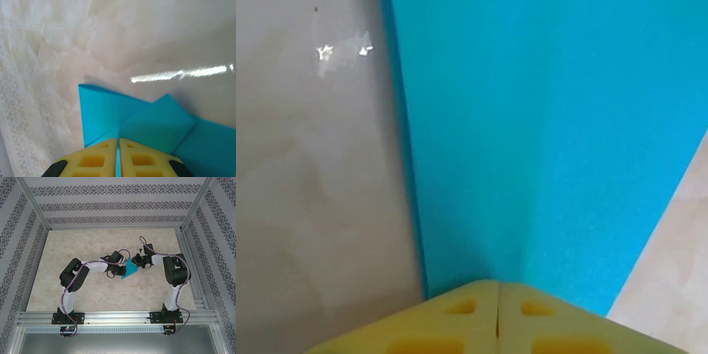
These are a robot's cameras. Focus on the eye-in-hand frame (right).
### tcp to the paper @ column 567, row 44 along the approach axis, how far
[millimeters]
~23 mm

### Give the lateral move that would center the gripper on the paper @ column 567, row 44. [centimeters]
right by 1.3 cm

